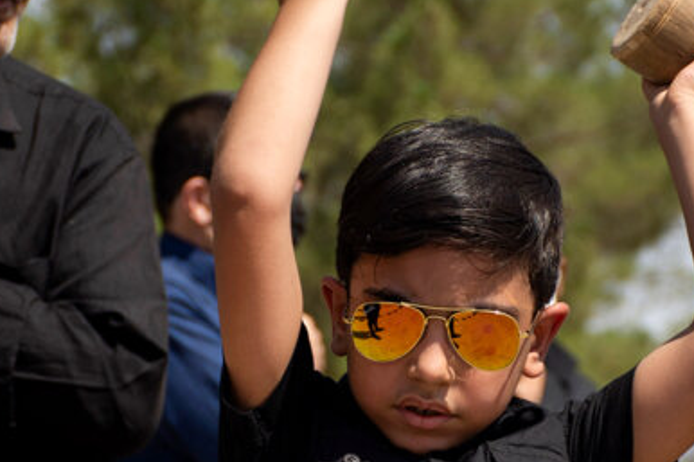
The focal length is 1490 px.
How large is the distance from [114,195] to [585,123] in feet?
73.7

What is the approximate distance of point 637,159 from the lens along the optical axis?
25.9 meters

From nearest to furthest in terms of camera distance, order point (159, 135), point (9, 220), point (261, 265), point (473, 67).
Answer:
1. point (261, 265)
2. point (9, 220)
3. point (159, 135)
4. point (473, 67)

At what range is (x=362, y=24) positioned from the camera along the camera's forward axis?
23.4 meters

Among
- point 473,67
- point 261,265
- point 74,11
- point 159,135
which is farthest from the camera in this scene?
point 473,67

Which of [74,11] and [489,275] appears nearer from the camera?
[489,275]

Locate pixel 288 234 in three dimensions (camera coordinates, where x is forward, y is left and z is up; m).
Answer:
(2.10, 0.08, -0.01)

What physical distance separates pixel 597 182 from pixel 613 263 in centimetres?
169

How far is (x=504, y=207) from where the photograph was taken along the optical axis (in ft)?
7.34

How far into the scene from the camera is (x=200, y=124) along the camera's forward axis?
4.36 meters

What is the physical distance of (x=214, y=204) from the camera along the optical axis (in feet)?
6.75

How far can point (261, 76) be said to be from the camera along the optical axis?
2091 mm

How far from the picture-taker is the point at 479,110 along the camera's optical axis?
19.4 meters

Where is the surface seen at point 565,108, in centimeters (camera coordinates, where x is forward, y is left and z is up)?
(2410, -355, 199)

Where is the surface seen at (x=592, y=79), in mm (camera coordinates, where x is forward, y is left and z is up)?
(27185, -4507, 2775)

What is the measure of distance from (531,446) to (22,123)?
1281 millimetres

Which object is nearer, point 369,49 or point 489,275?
point 489,275

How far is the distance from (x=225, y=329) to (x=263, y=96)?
33 centimetres

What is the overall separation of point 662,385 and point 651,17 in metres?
0.54

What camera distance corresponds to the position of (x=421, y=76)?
2008cm

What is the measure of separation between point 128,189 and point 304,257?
49.1 feet

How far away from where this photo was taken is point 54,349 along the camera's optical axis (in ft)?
8.67

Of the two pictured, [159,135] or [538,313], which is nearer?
[538,313]
